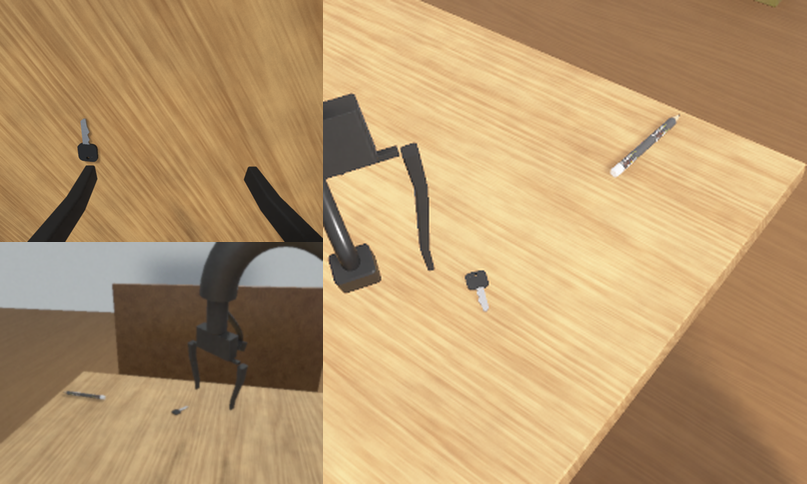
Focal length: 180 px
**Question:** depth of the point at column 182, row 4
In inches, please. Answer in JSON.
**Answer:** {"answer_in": 5.7}

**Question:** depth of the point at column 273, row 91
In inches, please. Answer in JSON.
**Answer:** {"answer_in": 6.4}

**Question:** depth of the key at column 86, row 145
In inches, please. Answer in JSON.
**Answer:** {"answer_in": 7.8}

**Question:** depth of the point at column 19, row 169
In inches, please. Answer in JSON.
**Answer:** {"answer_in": 8.8}

